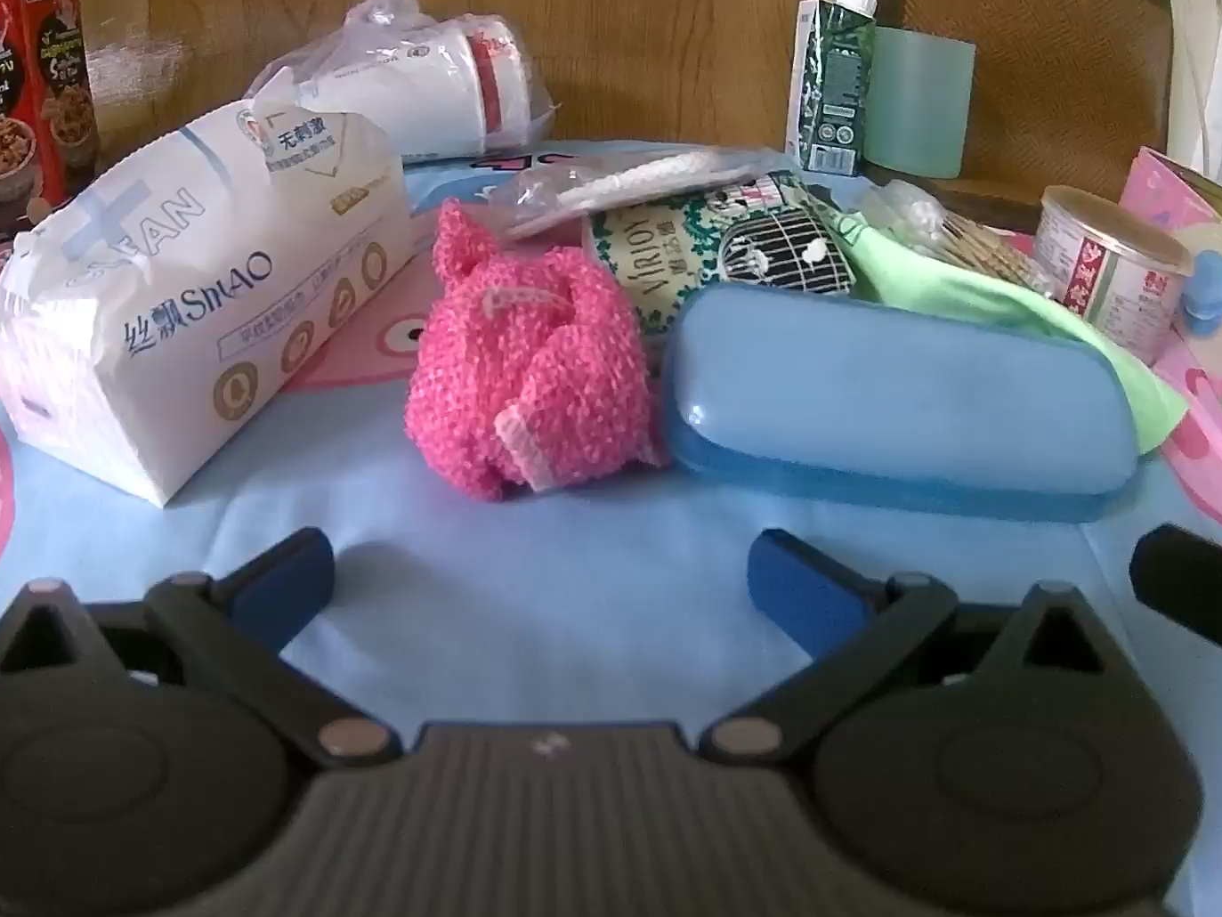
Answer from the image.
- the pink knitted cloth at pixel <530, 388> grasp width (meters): 0.05
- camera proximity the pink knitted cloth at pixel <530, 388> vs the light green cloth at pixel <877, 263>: pink knitted cloth
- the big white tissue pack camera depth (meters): 0.13
